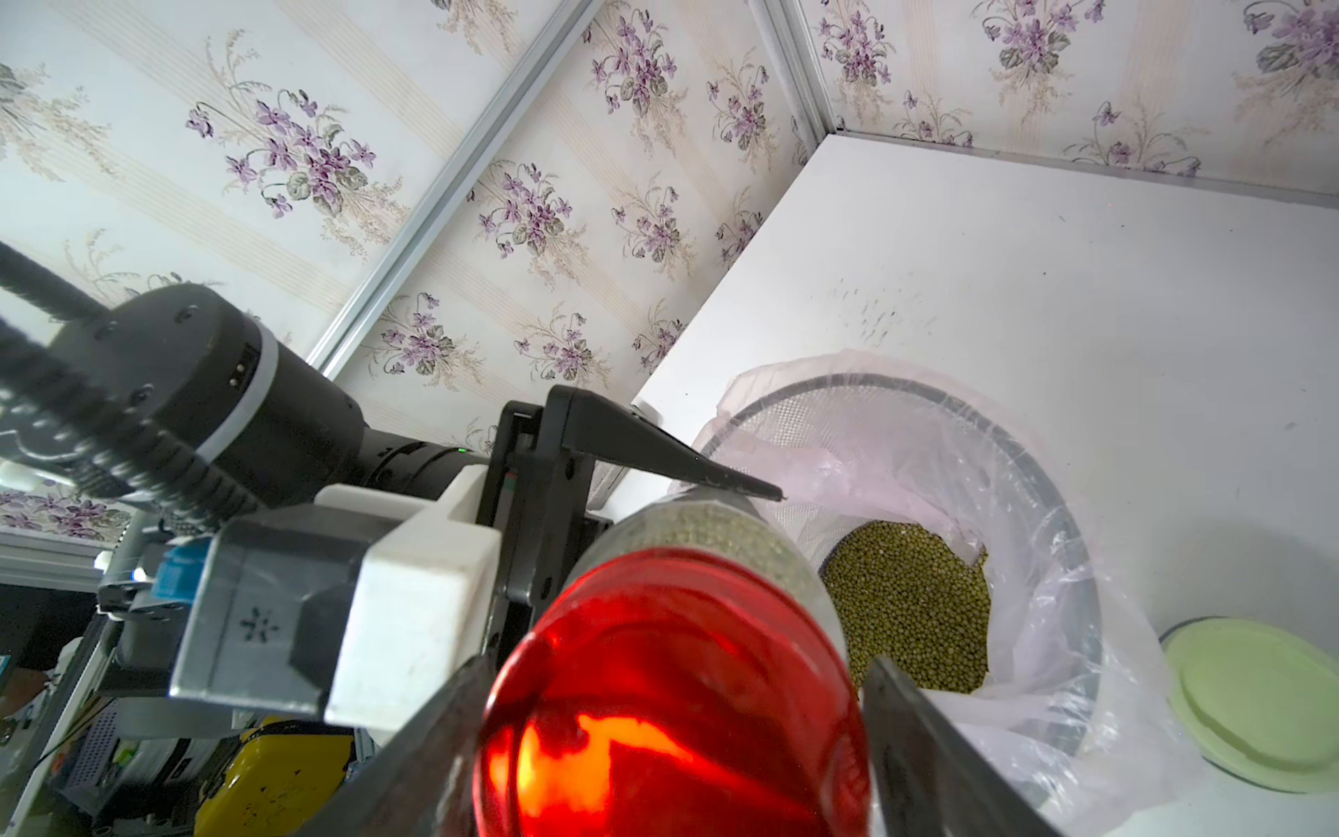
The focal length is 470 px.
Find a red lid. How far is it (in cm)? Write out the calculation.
Position in the image: (602, 713)
Edge pixels: (492, 692), (853, 692)
Size in the image = 853 − 492 = 361 px
True size ≈ 6.1 cm
Distance from the camera = focal length × true size ÷ size in the image = 470 × 6.1 ÷ 361 = 7.9 cm
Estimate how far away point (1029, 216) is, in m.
0.547
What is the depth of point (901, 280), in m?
0.606
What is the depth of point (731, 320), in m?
0.741
